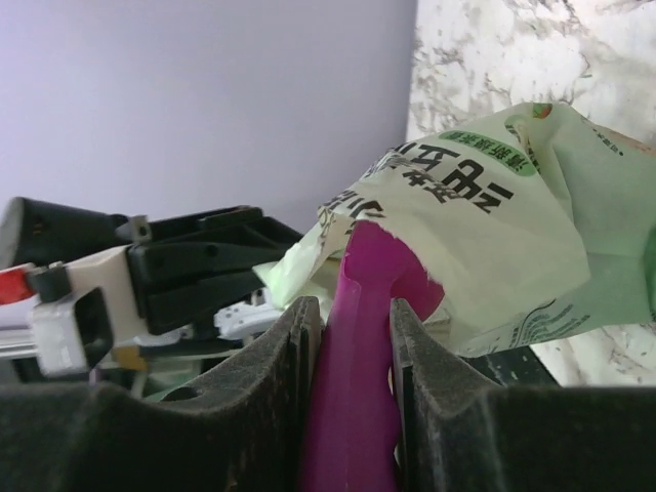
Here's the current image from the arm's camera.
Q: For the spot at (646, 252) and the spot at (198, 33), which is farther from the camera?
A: It would be the spot at (198, 33).
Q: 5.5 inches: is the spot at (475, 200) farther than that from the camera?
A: Yes
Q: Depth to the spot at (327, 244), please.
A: 7.5 inches from the camera.
